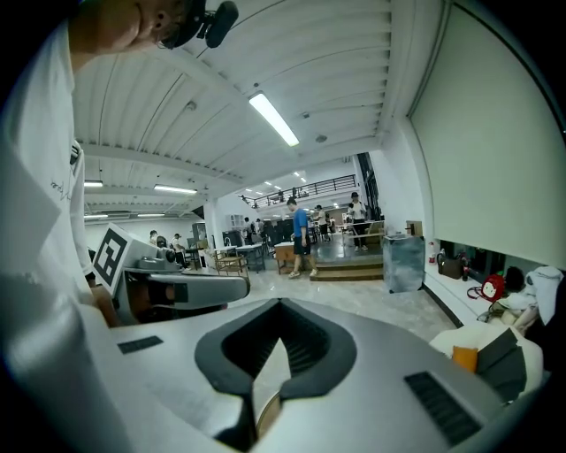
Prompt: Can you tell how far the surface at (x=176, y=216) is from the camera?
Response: Its depth is about 482cm.

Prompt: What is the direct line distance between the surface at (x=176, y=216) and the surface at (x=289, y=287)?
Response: I get 554cm.

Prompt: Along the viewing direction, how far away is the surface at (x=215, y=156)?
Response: Roughly 238cm.

